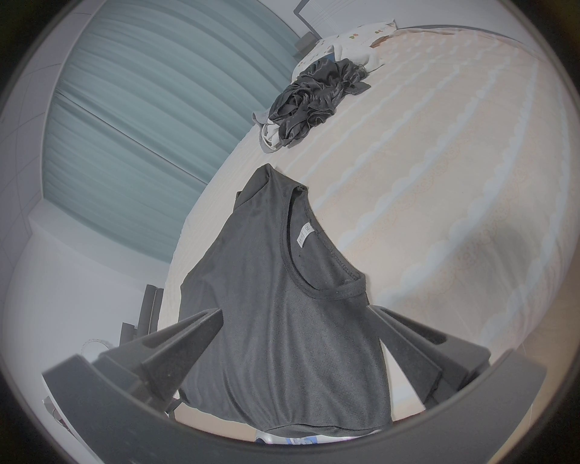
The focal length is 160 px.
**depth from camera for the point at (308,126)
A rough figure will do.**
0.34 m

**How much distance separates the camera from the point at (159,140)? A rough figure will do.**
1.10 m

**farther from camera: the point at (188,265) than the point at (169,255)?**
no

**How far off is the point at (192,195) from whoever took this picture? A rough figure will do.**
1.61 m

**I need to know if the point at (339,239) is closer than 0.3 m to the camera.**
yes

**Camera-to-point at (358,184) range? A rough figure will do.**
0.19 m

